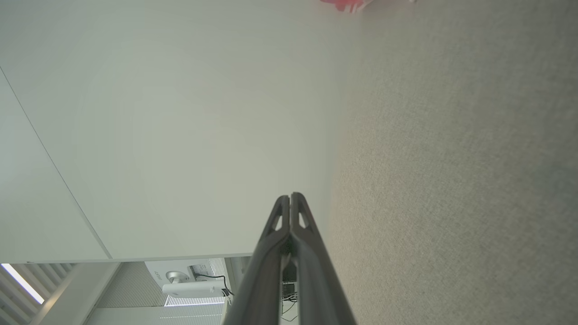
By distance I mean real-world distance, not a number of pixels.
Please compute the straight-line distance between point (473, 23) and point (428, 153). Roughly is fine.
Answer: roughly 9 centimeters
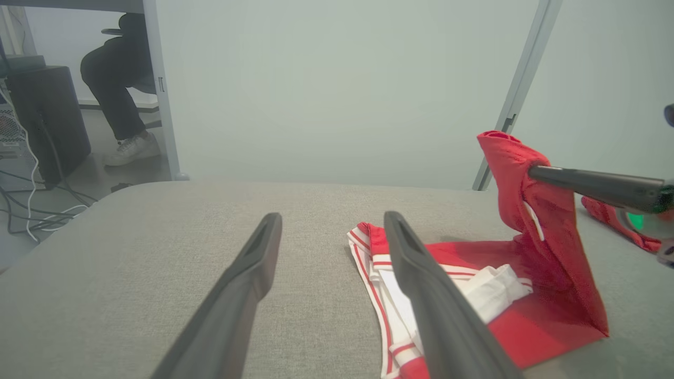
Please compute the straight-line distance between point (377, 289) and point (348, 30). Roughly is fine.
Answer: roughly 69 centimeters
